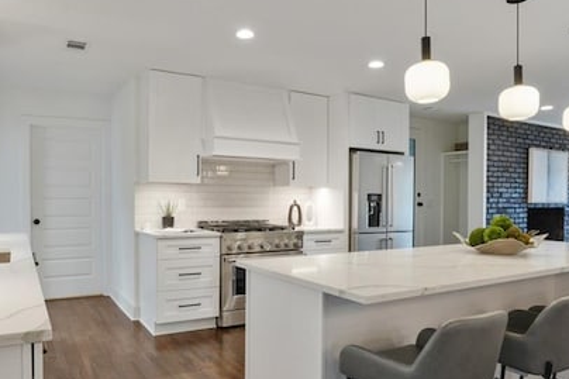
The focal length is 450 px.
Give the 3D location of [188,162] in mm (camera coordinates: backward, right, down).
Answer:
(-4371, -961, -264)

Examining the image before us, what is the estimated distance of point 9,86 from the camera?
4738 millimetres

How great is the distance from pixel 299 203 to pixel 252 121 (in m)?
1.36

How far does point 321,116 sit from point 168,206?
208 centimetres

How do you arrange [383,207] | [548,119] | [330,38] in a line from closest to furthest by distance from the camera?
1. [330,38]
2. [383,207]
3. [548,119]

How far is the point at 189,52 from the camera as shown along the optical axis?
3.71m

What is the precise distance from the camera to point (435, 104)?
5985 millimetres

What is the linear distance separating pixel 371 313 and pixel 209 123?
288 centimetres

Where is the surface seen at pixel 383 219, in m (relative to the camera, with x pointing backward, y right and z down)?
(-5.46, 1.16, 0.35)

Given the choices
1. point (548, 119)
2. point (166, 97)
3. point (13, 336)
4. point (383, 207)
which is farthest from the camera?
point (548, 119)

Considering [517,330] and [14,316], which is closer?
[14,316]

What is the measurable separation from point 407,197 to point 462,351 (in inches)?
165

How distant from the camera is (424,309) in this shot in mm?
2288

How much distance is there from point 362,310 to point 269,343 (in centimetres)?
50

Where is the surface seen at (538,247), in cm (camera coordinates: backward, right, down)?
(-331, 177, 41)

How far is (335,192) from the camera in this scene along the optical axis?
5.36 meters

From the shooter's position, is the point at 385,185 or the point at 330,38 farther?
the point at 385,185

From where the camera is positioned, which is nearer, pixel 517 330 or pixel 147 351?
pixel 517 330

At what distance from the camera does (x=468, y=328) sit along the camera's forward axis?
1.58 m

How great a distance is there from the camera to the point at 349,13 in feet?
9.72

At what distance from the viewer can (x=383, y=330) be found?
213 cm

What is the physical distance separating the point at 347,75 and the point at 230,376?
119 inches

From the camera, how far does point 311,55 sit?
3862 millimetres
